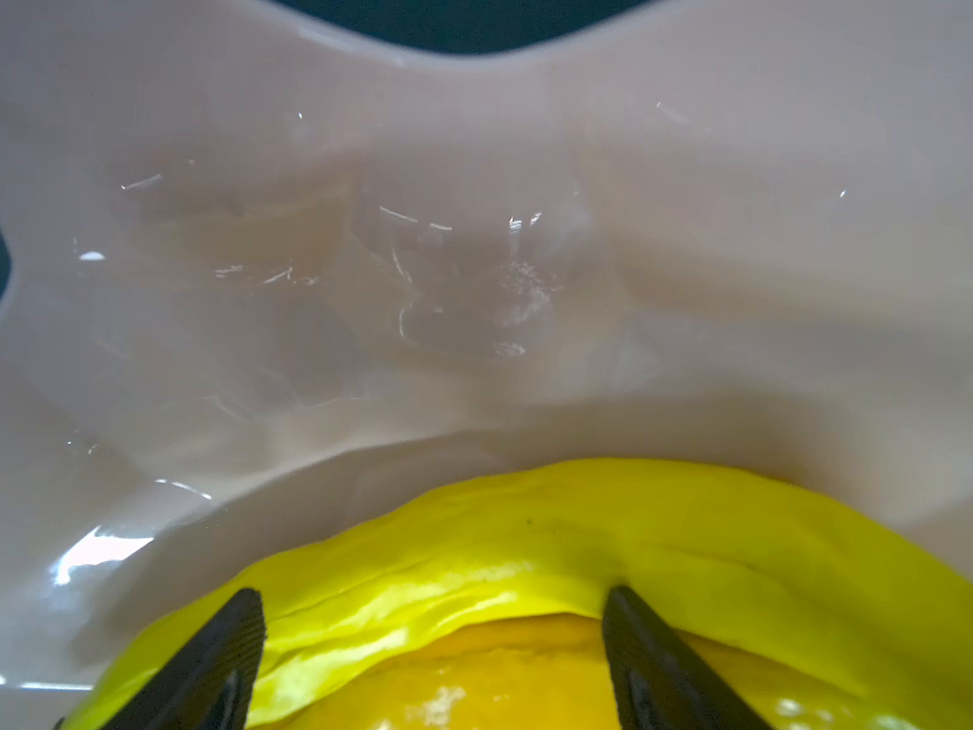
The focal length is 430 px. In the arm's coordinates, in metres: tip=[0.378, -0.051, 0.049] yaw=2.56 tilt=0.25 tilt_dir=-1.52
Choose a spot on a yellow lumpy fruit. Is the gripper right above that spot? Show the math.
Yellow lumpy fruit: pixel (530, 521)
Where the gripper would land: (440, 592)
Error right in the picture ≈ 0.021 m
Error up in the picture ≈ 0.015 m
Picture right, in the arm's axes = (cos(yaw), sin(yaw)) = (cos(2.56), sin(2.56)) = (-0.836, 0.549)
Picture up, in the arm's axes = (-sin(yaw), cos(yaw)) = (-0.549, -0.836)
Move = error right · picture right + error up · picture up = 0.021 · (-0.836, 0.549) + 0.015 · (-0.549, -0.836) = (-0.026, -0.001) m
Target = tip + move = (0.378, -0.051) + (-0.026, -0.001) = (0.352, -0.052) m
Length of the move = √((-0.026)² + (-0.001)²) = 0.026 m
Lined up (within 0.02 m)? 0.026 ≥ 0.02, so no
